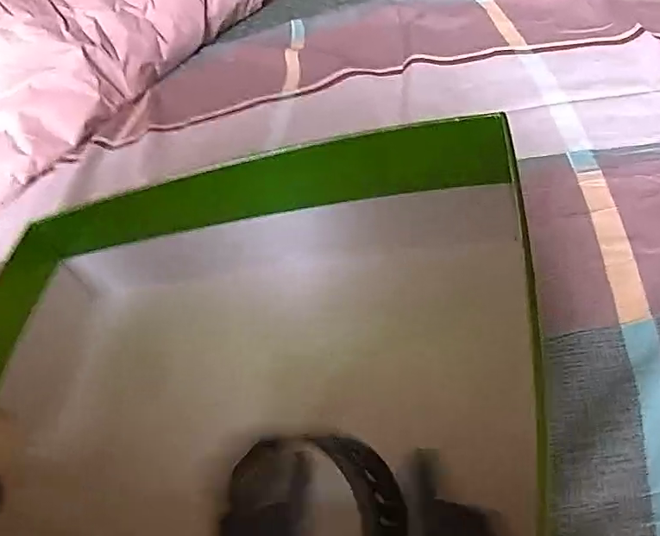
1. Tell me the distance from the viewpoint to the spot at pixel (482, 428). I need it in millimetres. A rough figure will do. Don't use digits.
one hundred eighty-eight millimetres
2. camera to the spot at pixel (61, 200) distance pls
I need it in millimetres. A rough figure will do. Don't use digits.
four hundred seventy-one millimetres
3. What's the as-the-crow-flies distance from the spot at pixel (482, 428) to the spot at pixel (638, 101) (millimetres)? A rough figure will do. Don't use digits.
two hundred fifty millimetres
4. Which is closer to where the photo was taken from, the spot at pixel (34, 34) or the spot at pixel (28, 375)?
the spot at pixel (28, 375)
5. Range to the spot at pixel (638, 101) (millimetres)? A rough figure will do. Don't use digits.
two hundred ninety-six millimetres
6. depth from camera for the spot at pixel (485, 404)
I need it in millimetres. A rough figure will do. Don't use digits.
one hundred ninety-five millimetres
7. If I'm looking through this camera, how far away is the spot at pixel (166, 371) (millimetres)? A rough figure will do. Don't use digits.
two hundred sixty-four millimetres
